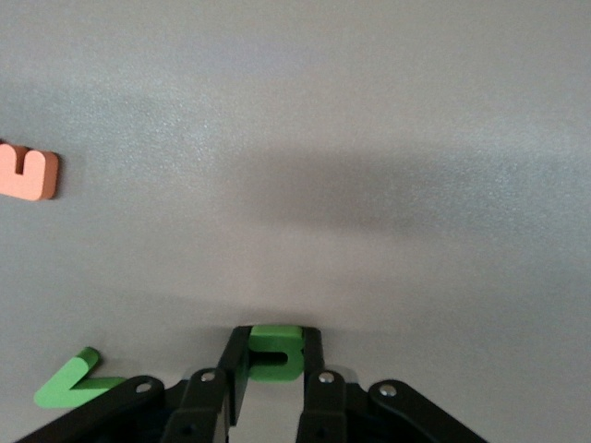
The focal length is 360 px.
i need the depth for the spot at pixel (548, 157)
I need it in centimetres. 14.3 cm
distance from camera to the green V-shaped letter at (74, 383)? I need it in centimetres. 15.6 cm
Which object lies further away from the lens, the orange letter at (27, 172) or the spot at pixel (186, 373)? The spot at pixel (186, 373)
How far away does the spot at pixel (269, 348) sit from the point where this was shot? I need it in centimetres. 14.8 cm
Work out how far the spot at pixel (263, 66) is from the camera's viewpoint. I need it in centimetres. 13.8 cm
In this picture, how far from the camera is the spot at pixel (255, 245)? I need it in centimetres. 15.1 cm
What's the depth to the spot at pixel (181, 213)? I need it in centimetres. 14.9 cm
